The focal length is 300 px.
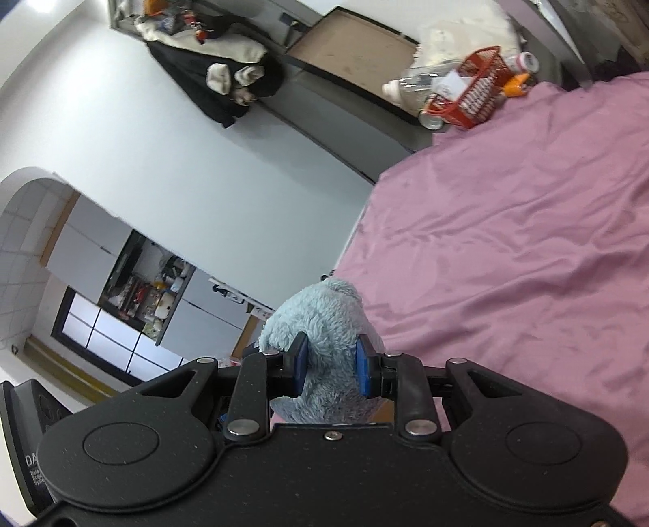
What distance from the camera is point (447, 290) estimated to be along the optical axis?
36.9cm

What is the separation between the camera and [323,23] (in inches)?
28.22

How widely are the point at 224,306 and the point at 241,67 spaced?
202.4 cm

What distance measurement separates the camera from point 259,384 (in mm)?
75

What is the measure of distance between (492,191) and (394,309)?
22.7 cm

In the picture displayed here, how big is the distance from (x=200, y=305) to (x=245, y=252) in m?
1.259

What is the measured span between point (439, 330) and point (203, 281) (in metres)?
2.458

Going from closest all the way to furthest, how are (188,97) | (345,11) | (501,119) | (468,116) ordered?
(501,119)
(468,116)
(345,11)
(188,97)

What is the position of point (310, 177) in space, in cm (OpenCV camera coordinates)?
(-12.6, -49.1, 161.4)

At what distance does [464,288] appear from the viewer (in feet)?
1.122

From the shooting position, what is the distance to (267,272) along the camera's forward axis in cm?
153.2

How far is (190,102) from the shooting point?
1283mm

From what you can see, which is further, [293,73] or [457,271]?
[293,73]

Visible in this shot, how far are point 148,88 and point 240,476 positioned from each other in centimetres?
176.5

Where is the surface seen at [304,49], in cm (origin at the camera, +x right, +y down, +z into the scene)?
(-7.9, -60.8, 68.2)

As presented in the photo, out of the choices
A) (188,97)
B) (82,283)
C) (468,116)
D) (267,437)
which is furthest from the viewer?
(82,283)

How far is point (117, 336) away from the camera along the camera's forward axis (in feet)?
7.988

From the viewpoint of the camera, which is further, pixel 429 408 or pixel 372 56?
pixel 372 56

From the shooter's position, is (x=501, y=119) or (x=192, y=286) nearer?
(x=501, y=119)

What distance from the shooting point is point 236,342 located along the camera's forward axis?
8.482 ft

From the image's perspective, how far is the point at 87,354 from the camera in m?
2.204

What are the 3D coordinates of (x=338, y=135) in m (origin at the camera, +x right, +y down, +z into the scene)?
(0.026, -0.693, 1.486)

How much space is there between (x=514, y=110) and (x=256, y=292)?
137.8cm
